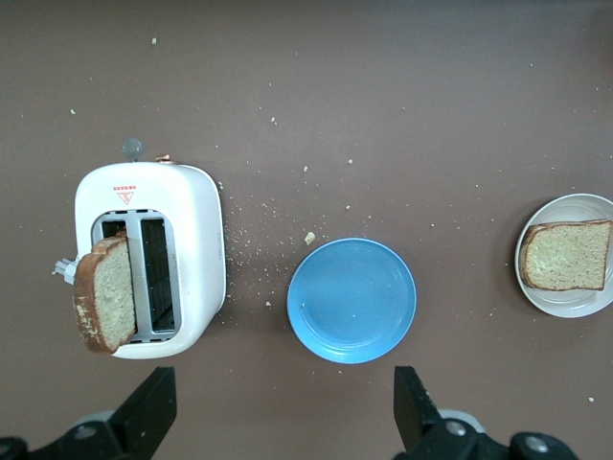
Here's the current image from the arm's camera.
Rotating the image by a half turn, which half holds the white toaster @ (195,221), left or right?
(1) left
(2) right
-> 2
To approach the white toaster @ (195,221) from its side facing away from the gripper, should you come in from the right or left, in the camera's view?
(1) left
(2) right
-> 1
